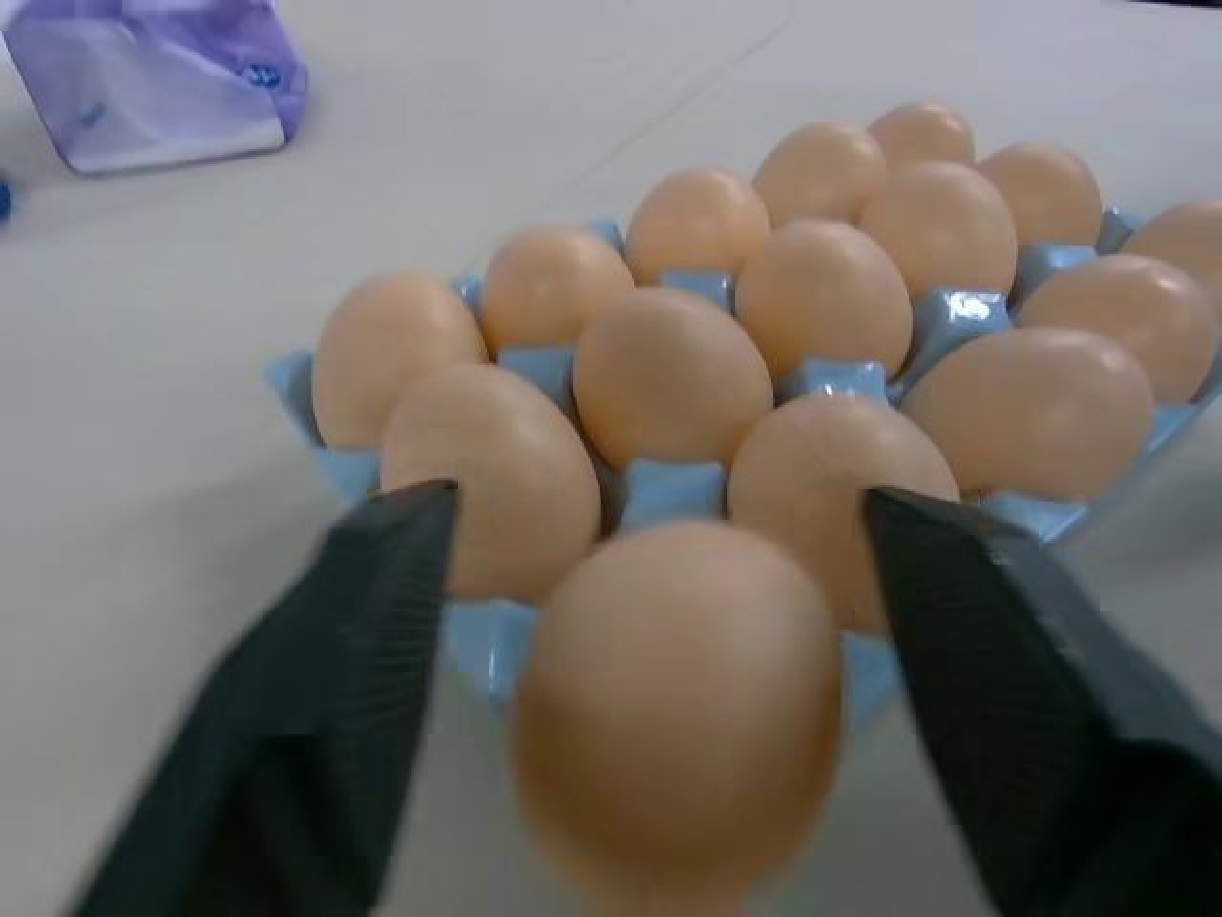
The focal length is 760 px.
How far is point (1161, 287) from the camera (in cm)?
15.7
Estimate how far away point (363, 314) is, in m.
0.16
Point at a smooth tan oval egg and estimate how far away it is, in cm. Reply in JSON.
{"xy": [401, 325], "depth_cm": 15.8}
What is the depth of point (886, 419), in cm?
13.1
